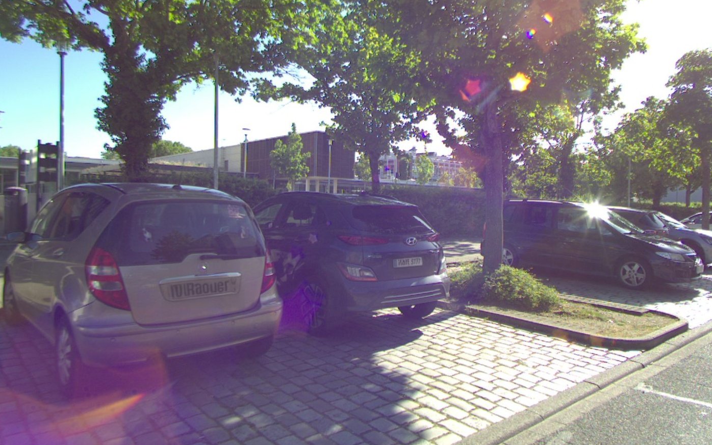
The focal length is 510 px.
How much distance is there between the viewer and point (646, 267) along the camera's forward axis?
9365 millimetres

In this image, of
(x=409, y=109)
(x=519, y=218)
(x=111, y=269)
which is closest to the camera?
(x=111, y=269)

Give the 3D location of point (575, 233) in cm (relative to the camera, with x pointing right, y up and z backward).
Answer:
(441, -21, -1031)

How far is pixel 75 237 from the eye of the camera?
3.97m

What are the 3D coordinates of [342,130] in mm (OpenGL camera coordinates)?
(-519, 3320, -18800)

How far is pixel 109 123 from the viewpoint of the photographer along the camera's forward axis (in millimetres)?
11814

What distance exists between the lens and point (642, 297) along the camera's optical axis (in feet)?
27.6

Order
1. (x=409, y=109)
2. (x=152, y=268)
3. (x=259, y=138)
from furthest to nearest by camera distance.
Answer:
(x=259, y=138)
(x=409, y=109)
(x=152, y=268)

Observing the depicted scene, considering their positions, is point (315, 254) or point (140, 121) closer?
point (315, 254)

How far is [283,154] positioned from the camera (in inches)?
1437

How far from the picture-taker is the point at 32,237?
5.24m

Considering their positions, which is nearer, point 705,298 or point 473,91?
point 473,91

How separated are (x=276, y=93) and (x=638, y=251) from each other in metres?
12.7

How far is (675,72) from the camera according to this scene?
1630cm

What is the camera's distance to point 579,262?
407 inches

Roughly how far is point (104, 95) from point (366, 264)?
1002 centimetres

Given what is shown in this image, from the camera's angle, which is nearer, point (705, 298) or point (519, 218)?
point (705, 298)

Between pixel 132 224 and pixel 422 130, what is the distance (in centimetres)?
1456

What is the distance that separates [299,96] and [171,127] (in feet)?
18.7

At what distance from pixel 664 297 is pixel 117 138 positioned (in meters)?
12.3

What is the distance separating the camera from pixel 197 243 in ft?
13.0

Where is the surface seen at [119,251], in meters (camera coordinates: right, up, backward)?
(-1.69, -0.20, -3.58)

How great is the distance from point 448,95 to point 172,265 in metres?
5.96
